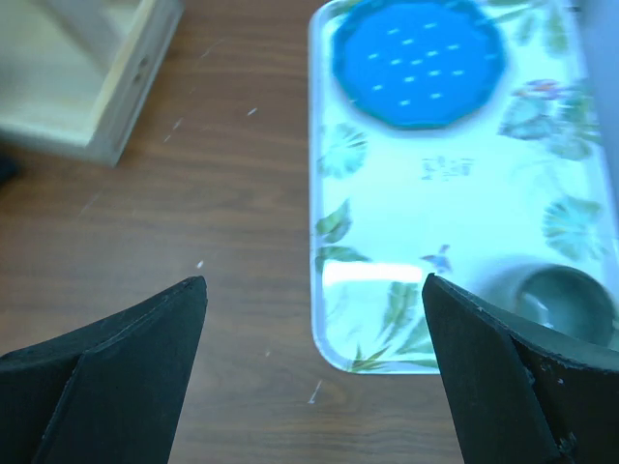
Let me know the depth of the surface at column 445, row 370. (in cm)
Roughly 12.5 centimetres.
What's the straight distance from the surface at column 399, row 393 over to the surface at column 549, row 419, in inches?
Somewhere around 12.8 inches.
